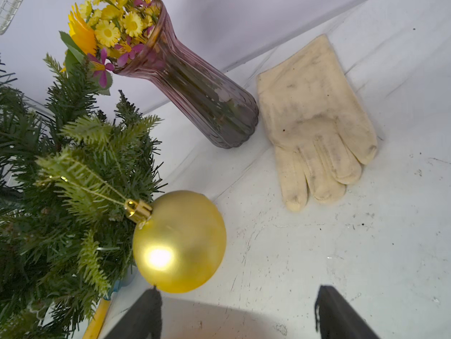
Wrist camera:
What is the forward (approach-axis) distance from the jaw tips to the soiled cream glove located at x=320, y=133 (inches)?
9.9
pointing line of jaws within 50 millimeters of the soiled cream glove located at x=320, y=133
No.
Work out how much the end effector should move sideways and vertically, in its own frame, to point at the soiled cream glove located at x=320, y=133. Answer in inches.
right 4.4, down 1.0
